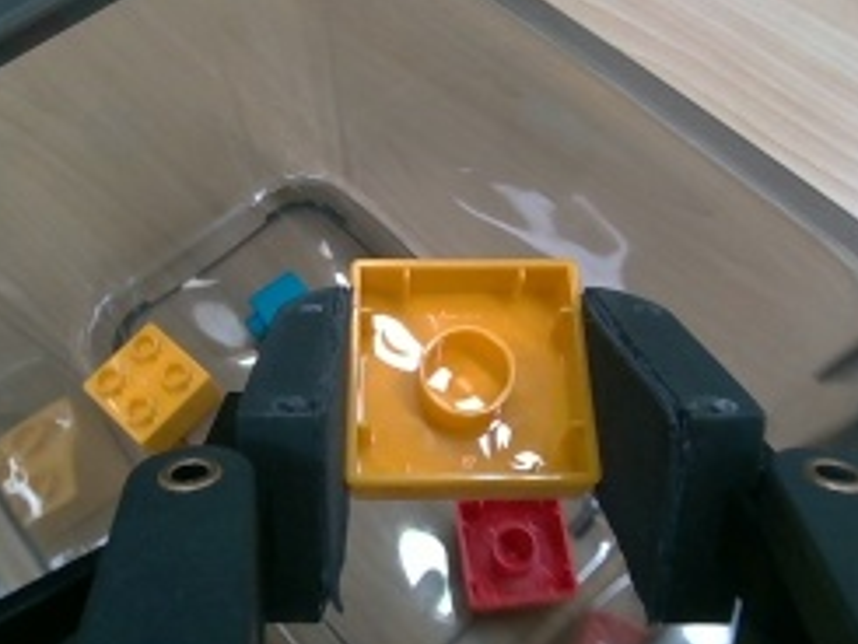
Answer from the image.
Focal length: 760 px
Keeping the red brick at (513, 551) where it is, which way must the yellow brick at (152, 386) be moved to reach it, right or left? Right
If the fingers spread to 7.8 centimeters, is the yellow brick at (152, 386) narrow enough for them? Yes
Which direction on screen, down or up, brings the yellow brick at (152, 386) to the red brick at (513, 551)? Down
